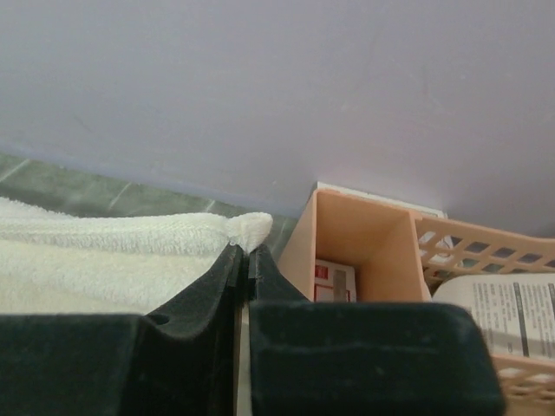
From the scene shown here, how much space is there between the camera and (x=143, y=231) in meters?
0.157

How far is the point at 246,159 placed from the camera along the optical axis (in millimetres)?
290

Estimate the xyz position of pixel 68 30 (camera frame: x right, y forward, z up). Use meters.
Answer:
(-0.124, 0.216, 0.105)

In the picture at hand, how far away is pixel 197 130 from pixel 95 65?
77 millimetres

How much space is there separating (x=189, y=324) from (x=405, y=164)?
0.248 m

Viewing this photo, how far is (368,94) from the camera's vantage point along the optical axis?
0.787 ft

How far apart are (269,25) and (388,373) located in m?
0.210

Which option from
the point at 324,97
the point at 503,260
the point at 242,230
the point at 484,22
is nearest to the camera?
the point at 242,230

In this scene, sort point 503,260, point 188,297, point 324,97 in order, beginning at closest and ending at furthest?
point 188,297 → point 324,97 → point 503,260

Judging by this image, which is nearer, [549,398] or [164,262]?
[164,262]

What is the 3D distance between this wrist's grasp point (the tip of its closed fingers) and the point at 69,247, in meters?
0.080

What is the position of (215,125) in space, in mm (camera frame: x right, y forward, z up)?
(-45, 267, 59)

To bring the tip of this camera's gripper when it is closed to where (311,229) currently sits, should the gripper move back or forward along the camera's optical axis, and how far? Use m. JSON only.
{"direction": "forward", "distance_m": 0.061}

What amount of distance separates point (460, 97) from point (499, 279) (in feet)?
0.448

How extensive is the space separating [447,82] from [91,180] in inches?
10.37

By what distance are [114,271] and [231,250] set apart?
0.208 ft

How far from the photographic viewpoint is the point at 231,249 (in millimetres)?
133

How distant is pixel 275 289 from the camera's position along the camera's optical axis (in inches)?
3.70

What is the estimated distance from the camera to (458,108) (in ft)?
0.796

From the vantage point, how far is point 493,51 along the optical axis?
210mm

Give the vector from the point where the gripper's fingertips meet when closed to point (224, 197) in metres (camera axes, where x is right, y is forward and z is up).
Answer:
(-0.033, 0.163, 0.027)

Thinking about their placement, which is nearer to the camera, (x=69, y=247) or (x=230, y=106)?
(x=69, y=247)

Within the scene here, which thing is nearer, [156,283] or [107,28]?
[156,283]

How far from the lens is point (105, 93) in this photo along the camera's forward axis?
25.1 cm

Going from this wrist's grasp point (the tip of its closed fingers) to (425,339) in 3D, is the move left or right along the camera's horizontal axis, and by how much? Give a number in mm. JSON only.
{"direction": "right", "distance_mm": 24}

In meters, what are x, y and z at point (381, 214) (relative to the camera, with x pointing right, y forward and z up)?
(0.065, 0.238, -0.004)

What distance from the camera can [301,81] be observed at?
235 mm
